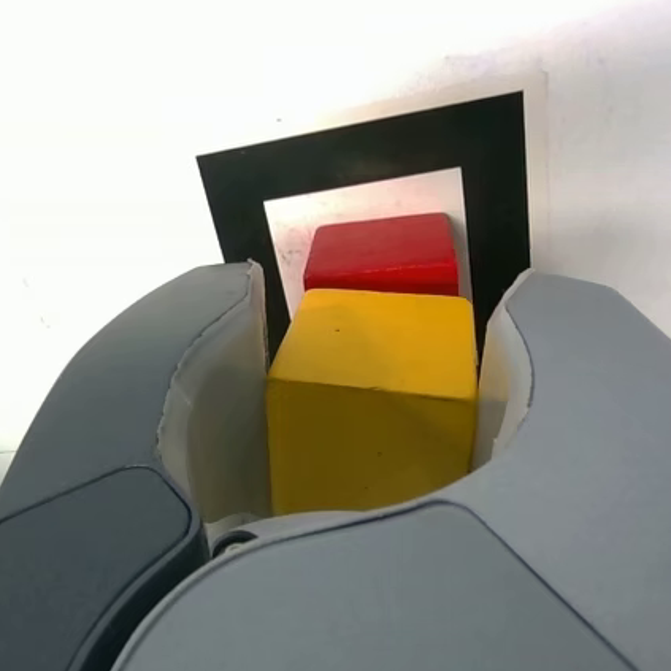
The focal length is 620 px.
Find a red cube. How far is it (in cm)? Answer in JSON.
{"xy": [383, 251], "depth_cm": 17.1}
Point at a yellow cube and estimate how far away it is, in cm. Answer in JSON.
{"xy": [367, 405], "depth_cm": 12.1}
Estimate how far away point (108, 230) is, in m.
0.215
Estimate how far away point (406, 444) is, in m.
0.121
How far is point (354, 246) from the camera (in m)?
0.178
